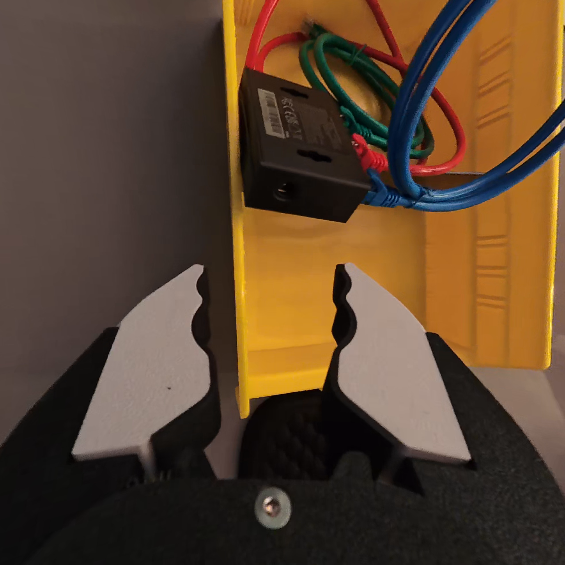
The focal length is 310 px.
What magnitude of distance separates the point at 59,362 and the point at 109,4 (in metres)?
0.255

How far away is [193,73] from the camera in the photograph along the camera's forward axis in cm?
23.9

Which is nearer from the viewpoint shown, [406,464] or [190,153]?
[406,464]

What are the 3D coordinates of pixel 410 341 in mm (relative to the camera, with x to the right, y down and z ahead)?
(35, 16, 88)

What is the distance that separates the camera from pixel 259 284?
261 mm

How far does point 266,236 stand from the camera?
0.260 meters

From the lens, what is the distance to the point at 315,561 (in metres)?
0.043

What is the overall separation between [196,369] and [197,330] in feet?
0.061

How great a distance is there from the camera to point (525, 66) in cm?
21.7

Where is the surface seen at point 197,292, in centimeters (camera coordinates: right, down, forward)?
(-2.9, 0.3, 10.6)

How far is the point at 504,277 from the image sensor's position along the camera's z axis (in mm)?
239

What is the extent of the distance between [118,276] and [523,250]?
29.3 centimetres

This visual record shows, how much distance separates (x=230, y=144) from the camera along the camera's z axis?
0.149 metres

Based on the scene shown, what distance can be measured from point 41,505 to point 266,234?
225 mm

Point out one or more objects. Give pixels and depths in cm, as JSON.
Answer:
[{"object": "black switch", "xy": [301, 150], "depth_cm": 14.0}, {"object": "yellow bin", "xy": [238, 310], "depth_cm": 15.9}]

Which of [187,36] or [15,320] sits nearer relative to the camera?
[15,320]

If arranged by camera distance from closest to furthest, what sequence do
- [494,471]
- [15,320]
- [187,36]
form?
[494,471] → [15,320] → [187,36]

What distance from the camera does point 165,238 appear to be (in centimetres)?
24.0
